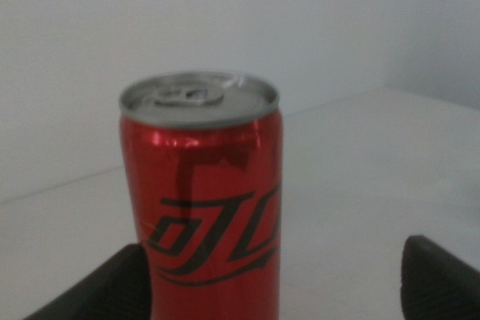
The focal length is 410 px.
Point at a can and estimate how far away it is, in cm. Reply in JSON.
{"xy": [201, 126], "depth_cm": 15.4}
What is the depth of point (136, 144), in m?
0.159
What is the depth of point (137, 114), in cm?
16.3
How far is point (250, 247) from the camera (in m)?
0.180
